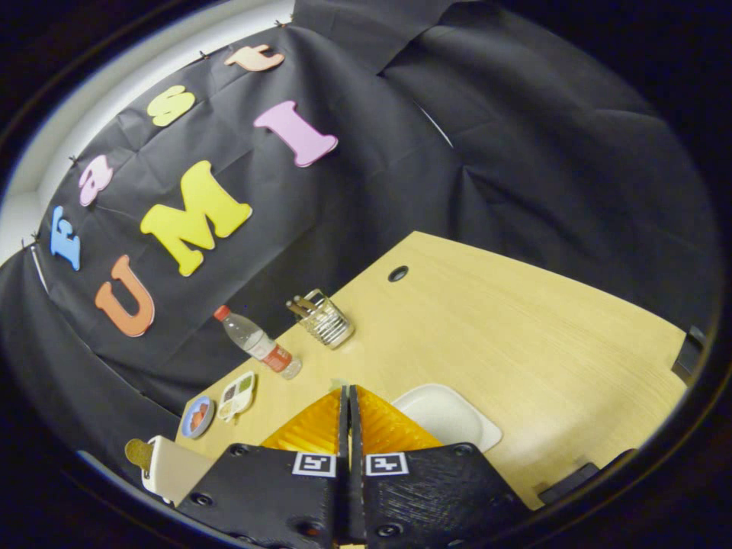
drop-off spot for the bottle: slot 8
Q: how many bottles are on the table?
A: there's one bottle on the table.
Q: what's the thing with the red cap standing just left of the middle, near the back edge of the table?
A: a clear plastic bottle
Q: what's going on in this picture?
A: a black gripper with orange fingers is held over a light wooden table with a bottle and some dishes on it, in front of a black cloth backdrop decorated with colorful letters.
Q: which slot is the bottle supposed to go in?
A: the bottle should go in slot 8.
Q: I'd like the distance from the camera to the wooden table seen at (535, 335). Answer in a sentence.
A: The distance between the camera and the wooden table seen at (535, 335) comes out to 9.7 inches.
